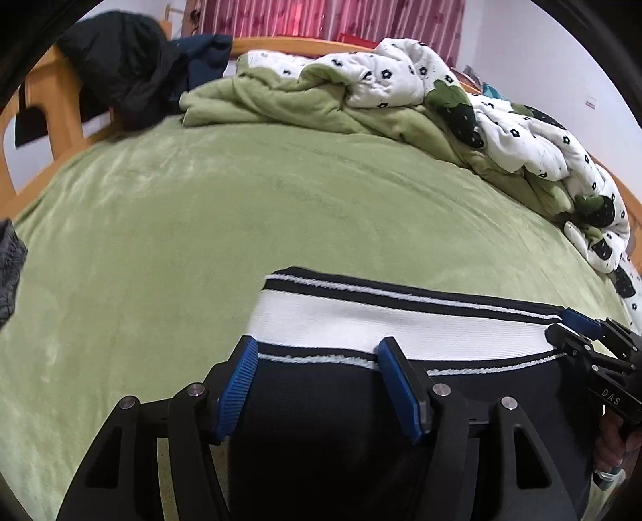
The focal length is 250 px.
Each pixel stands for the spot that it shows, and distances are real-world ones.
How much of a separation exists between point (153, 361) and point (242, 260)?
0.11m

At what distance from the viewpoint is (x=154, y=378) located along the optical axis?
0.13m

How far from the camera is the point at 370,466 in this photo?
0.09 meters

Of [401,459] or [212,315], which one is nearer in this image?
[401,459]

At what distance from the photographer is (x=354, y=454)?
0.09m

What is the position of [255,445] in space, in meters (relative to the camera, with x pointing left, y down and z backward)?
(0.028, 0.077, -0.094)

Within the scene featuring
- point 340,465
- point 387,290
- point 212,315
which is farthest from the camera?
point 212,315

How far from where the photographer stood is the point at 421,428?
0.06 metres

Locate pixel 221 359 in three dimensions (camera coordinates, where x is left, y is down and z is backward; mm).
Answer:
(62, 52, -147)

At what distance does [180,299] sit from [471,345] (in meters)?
0.21

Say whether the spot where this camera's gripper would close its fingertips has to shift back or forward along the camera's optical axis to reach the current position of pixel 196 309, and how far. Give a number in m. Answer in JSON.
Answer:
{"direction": "forward", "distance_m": 0.037}

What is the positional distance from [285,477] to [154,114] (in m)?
0.79

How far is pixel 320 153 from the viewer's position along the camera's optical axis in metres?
0.39

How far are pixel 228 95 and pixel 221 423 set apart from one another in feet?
2.10

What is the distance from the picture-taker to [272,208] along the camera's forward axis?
0.26m

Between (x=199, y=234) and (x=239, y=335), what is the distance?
0.391ft

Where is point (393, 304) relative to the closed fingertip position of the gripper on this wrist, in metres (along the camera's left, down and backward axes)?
(-0.043, -0.021, -0.004)

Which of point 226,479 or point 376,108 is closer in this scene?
point 226,479

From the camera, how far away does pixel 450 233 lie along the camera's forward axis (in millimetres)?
282

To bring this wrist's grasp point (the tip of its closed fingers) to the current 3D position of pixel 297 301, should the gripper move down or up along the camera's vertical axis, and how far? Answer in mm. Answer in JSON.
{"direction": "up", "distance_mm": 23}

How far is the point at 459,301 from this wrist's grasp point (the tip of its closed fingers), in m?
0.10

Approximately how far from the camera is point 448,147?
0.49 m

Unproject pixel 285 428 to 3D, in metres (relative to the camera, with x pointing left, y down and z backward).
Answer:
(0.014, 0.068, -0.098)

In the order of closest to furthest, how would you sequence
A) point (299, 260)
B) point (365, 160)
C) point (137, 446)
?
point (137, 446)
point (299, 260)
point (365, 160)

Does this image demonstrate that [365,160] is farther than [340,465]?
Yes

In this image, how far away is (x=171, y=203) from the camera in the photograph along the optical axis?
251mm

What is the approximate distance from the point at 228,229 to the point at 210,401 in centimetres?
18.9
